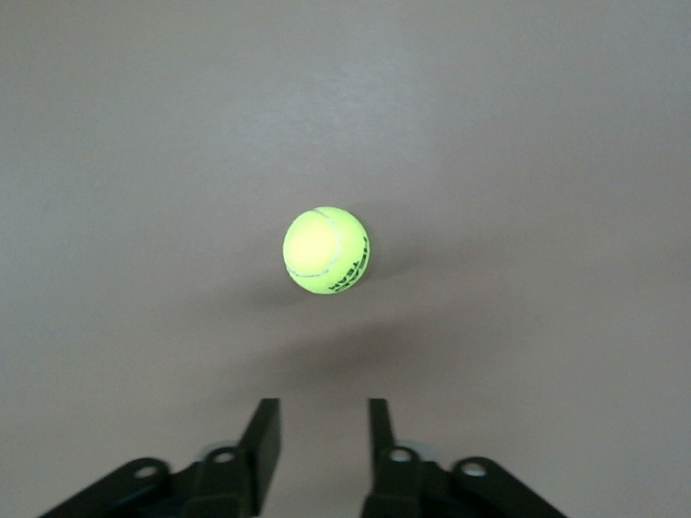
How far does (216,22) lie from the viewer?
31.7cm

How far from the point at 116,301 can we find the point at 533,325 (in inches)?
14.10

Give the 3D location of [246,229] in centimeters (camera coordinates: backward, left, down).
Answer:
(-34.4, 8.4, -2.8)

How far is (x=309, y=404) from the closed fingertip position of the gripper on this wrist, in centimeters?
21.7

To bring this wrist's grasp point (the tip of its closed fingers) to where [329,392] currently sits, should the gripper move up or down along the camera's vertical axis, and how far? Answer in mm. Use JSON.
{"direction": "down", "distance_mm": 51}

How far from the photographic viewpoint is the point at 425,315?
0.358 m

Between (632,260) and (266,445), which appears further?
(632,260)

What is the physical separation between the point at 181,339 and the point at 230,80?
21.7cm

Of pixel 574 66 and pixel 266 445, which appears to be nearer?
pixel 266 445

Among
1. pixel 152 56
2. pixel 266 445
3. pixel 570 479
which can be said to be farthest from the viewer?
pixel 570 479

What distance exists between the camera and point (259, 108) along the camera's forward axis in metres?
0.328

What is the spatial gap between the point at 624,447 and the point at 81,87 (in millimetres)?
556

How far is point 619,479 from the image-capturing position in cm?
38.5

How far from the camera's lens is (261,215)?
0.343 meters

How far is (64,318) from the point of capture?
35.5 centimetres

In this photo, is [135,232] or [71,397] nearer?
[135,232]

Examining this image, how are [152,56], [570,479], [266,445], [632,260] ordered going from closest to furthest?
[266,445]
[152,56]
[632,260]
[570,479]

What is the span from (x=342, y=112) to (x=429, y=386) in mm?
243

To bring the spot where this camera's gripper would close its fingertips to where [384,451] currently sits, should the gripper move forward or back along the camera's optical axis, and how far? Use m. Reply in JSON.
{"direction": "back", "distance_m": 0.043}

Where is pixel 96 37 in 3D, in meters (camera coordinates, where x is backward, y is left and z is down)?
(-0.318, 0.194, -0.174)

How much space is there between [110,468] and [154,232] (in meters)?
0.224

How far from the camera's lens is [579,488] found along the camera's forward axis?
386 millimetres

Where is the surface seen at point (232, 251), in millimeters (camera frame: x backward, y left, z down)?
(-347, 96, -10)

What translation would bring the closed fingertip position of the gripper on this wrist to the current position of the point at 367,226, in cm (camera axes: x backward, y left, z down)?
(-18.1, -2.6, -9.3)

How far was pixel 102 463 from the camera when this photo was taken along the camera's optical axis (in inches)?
14.88

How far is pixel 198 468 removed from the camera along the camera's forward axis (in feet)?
0.397

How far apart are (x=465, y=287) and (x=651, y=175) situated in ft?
0.577
